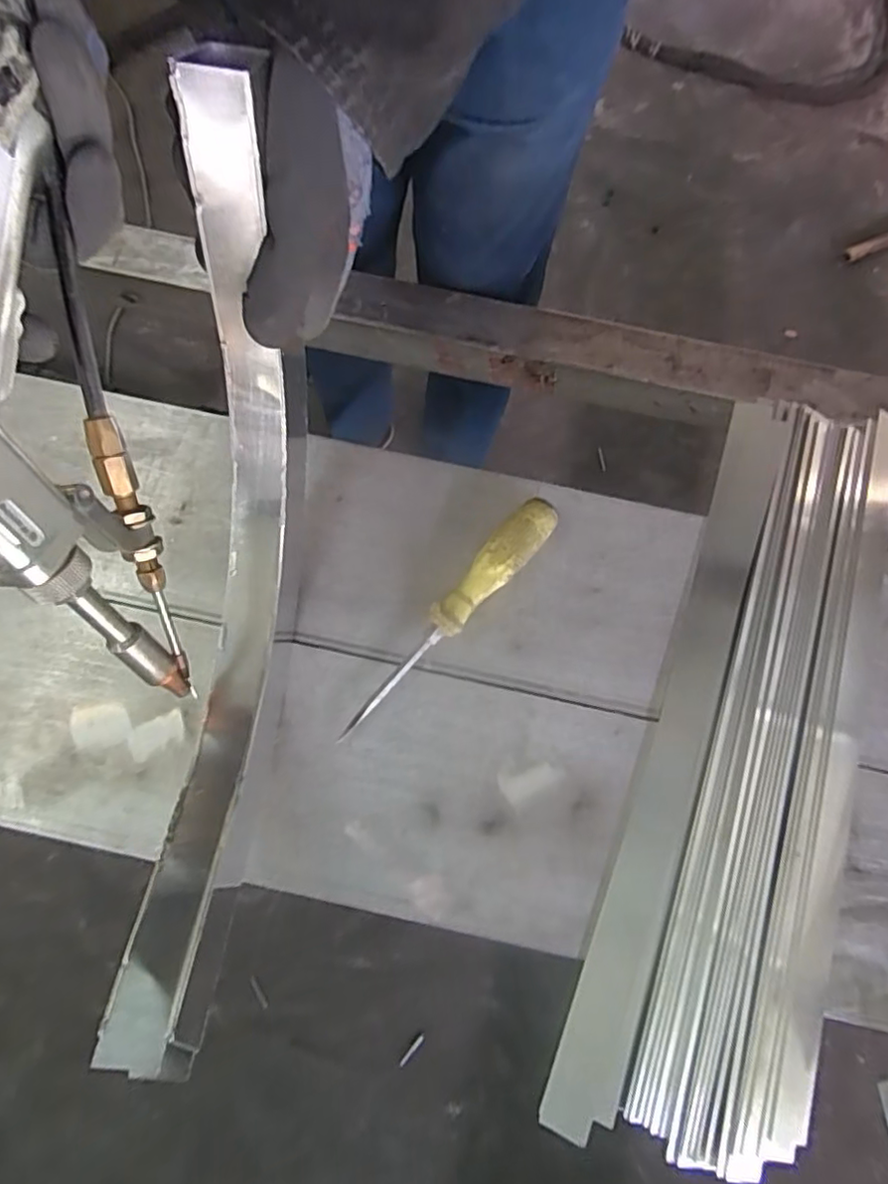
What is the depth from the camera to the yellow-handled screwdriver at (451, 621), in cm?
39.6
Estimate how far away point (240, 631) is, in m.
0.28
